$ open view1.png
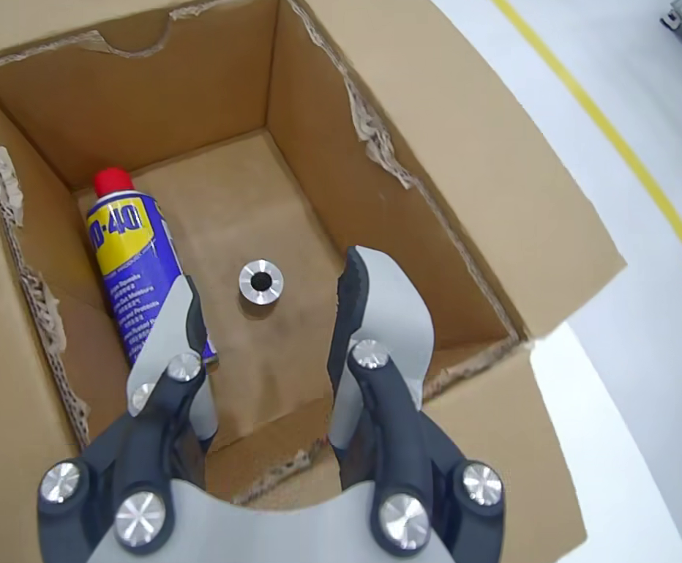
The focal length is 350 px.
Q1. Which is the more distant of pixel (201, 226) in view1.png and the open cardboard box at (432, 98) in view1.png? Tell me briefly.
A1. Looks like pixel (201, 226) in view1.png.

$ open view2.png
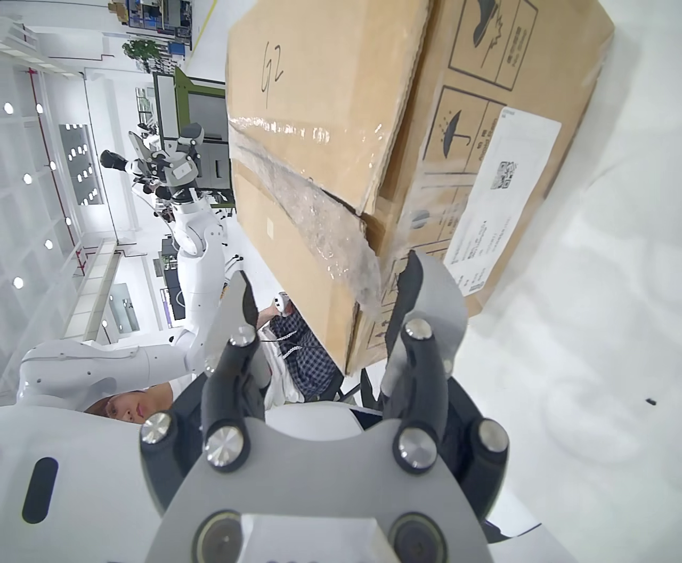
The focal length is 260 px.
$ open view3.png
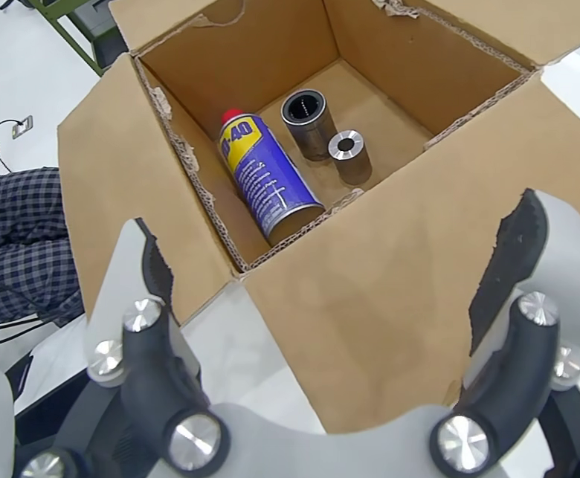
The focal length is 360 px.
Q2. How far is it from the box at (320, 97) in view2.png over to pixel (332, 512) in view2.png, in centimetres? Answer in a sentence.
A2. My estimate is 16.9 cm.

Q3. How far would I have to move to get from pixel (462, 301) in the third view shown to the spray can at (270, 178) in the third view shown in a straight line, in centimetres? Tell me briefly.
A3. About 22.6 cm, straight-line.

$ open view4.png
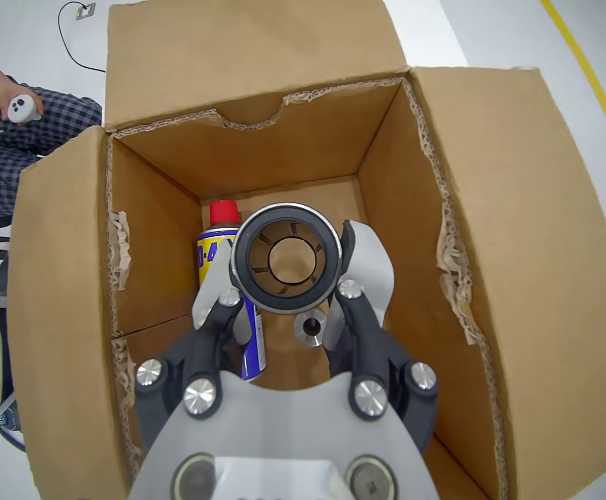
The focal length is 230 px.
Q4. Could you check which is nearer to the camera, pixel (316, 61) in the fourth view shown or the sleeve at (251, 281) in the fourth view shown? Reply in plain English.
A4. Should be the sleeve at (251, 281) in the fourth view shown.

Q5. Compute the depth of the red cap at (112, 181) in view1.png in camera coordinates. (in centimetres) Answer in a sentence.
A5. The red cap at (112, 181) in view1.png sits about 27.4 cm away.

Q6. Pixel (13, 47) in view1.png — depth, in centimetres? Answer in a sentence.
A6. The depth is 18.1 cm.

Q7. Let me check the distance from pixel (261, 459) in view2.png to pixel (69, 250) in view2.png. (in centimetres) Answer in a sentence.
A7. It comes to 746.0 cm.

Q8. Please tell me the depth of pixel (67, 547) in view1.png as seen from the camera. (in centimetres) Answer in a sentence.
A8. I'd estimate 5.3 cm.

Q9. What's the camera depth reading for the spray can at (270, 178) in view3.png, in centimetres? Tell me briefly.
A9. 35.5 cm or so.

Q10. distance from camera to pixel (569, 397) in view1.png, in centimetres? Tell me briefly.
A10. 39.8 cm.

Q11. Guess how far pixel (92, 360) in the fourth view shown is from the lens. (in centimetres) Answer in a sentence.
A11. It's about 13.6 cm away.

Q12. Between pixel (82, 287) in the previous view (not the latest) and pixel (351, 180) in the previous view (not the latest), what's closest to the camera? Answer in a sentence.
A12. Pixel (82, 287) in the previous view (not the latest) is closer.

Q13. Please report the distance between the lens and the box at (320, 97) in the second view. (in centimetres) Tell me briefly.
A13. 13.7 cm.

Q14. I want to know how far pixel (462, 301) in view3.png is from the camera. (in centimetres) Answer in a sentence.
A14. Pixel (462, 301) in view3.png sits about 18.3 cm away.

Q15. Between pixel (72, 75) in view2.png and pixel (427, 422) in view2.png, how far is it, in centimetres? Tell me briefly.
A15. roughly 763.9 cm

